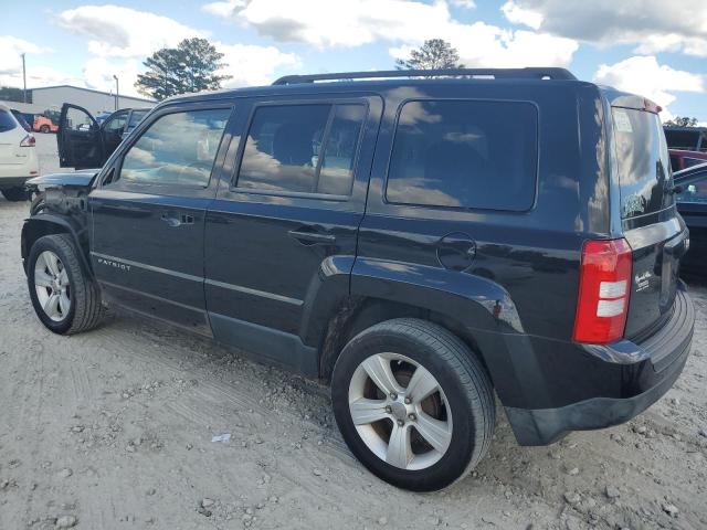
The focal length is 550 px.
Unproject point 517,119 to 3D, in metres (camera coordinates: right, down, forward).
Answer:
(0.68, -0.60, 2.25)

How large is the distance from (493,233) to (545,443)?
90 cm

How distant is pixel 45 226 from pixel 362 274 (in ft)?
10.1

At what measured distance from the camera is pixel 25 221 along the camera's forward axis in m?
4.45

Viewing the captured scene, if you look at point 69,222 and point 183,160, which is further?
point 69,222

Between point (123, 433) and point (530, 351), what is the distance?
2.16 metres

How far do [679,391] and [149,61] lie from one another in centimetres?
7681

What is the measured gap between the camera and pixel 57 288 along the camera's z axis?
419 cm

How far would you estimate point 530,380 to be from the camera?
2205 mm

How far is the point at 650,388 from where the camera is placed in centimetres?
218

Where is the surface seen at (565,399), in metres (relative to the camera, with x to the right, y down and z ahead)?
(0.85, 0.54, 2.18)

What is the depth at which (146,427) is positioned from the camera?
118 inches

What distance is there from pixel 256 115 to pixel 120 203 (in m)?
1.20

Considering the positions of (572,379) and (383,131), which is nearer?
(572,379)

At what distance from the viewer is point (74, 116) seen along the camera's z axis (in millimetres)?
50500

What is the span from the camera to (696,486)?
264cm

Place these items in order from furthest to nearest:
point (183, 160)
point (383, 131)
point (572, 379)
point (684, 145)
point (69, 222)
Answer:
point (684, 145) > point (69, 222) > point (183, 160) > point (383, 131) > point (572, 379)

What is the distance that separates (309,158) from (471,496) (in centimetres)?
184

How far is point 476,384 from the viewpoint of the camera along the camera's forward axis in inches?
91.0

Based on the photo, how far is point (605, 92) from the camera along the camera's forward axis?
2205mm

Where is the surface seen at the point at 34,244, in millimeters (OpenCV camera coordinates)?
(-2479, -159, 4242)

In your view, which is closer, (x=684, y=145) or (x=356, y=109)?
(x=356, y=109)

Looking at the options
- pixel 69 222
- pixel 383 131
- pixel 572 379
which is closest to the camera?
pixel 572 379
